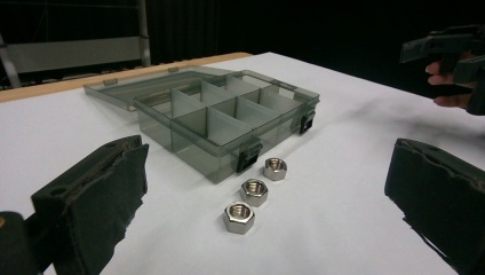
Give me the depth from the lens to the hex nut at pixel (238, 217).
Roughly 7.3 in
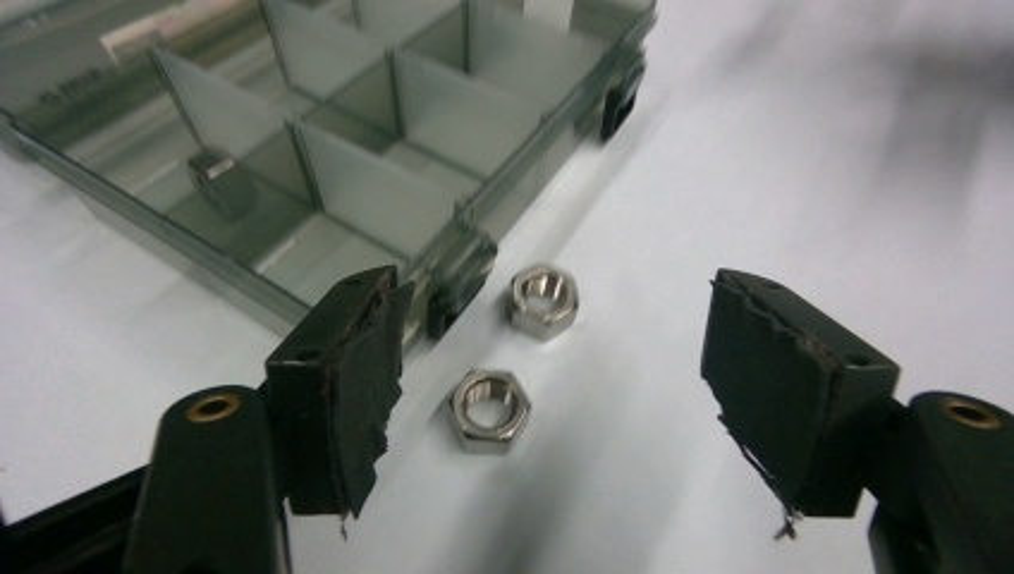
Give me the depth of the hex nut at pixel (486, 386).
Roughly 5.9 in
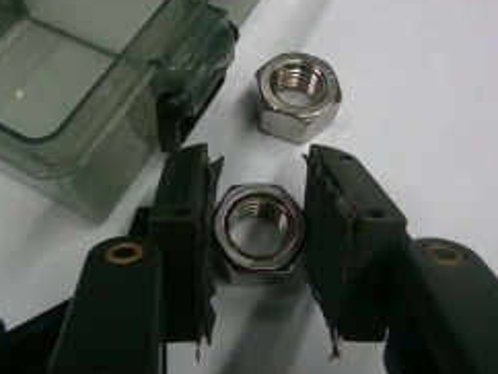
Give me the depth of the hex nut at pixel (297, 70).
Roughly 4.8 in
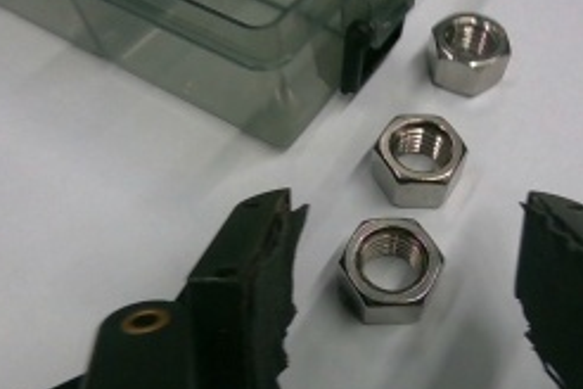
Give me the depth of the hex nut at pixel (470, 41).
Roughly 5.8 in
